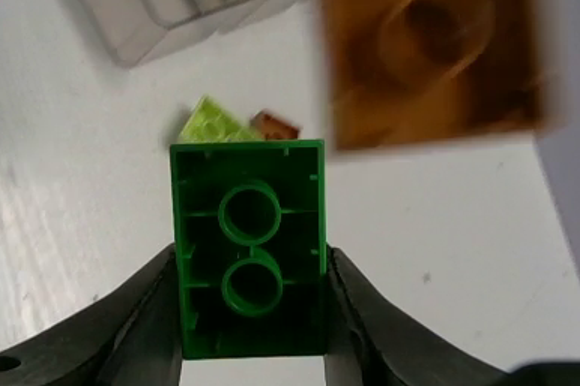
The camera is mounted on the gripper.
the green brick @ (247, 200) breadth (millimeters): 32
the green brick @ (247, 200) length estimate (millimeters): 46
